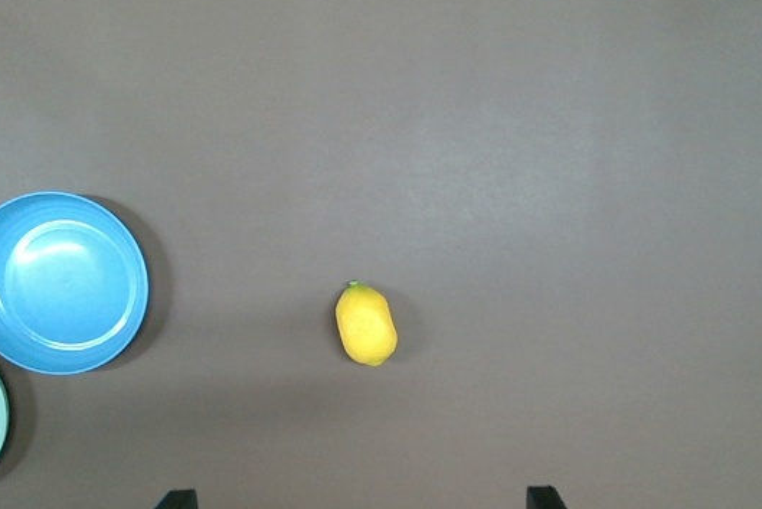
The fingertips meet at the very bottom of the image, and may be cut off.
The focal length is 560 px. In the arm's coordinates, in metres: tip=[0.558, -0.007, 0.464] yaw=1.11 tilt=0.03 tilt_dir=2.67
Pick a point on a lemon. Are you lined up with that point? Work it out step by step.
Lemon: pixel (366, 325)
Going straight down, the gripper lands at: (386, 315)
Gap right in the picture ≈ -0.021 m
Gap up in the picture ≈ -0.008 m
Picture right, in the arm's axes = (cos(yaw), sin(yaw)) = (cos(1.11), sin(1.11)) = (0.445, 0.896)
Picture up, in the arm's axes = (-sin(yaw), cos(yaw)) = (-0.896, 0.445)
Move = gap right × picture right + gap up × picture up = -0.021 × (0.445, 0.896) + (-0.008) × (-0.896, 0.445) = (-0.002, -0.022) m
Target = tip + move = (0.558, -0.007) + (-0.002, -0.022) = (0.556, -0.029) m
Length of the move = √((-0.002)² + (-0.022)²) = 0.022 m
Lined up (within 0.02 m)? 0.022 ≥ 0.02, so no
